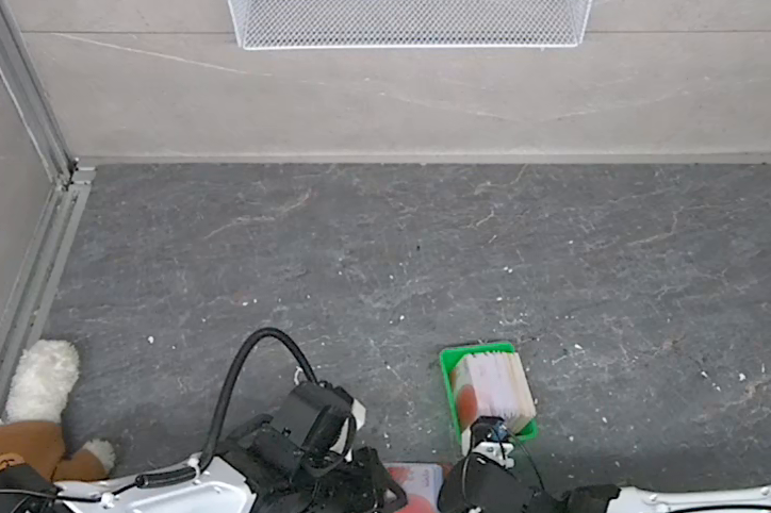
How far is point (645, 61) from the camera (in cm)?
112.2
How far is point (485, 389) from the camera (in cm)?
92.8
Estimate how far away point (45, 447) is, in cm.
88.0
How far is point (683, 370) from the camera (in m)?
0.997
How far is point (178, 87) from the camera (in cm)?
115.6
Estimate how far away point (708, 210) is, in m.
1.179
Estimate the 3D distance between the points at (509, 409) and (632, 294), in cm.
28.5
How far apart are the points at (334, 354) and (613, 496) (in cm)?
46.7
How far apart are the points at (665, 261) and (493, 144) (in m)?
0.322
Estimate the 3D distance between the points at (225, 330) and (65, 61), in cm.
45.7
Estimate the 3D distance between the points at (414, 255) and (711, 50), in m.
0.517
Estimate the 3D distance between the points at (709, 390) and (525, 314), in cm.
25.0
